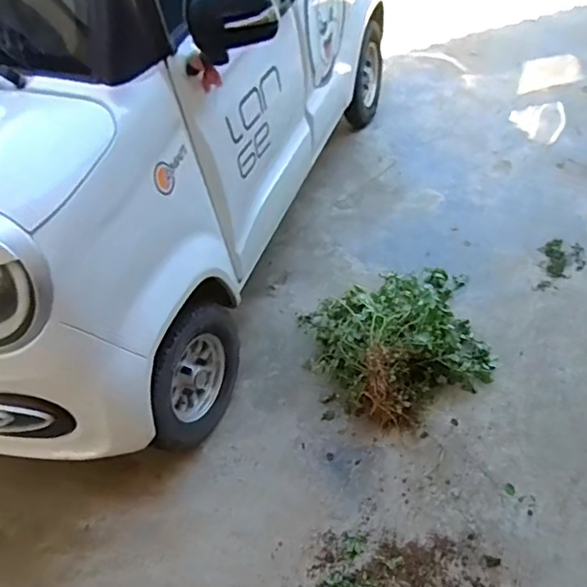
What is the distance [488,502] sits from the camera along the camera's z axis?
139.6cm

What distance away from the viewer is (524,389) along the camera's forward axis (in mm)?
1656

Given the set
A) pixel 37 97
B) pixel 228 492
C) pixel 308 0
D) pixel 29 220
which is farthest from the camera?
pixel 308 0

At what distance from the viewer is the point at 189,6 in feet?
4.139

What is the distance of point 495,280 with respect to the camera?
79.38 inches

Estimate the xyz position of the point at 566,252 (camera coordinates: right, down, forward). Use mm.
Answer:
(1125, -165, 2079)

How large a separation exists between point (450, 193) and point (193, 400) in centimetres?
150.8

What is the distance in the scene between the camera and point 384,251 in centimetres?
222.6

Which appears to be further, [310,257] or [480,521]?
[310,257]

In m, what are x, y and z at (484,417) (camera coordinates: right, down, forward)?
(0.632, 0.407, 1.606)

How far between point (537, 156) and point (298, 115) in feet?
4.213

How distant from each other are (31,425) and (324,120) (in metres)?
1.548

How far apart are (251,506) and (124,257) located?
2.564 ft

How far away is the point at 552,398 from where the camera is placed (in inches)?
64.15

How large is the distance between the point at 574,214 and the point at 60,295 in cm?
202.1

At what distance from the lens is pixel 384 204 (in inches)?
95.21

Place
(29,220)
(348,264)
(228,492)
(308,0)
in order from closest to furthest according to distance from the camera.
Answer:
(29,220) → (228,492) → (308,0) → (348,264)

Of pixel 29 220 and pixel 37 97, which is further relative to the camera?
pixel 37 97

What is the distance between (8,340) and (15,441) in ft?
1.143

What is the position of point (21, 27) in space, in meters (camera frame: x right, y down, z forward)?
(-0.803, -0.775, 1.894)

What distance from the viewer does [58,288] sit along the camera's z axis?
110.4 centimetres

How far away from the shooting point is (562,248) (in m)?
2.093

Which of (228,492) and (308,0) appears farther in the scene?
(308,0)
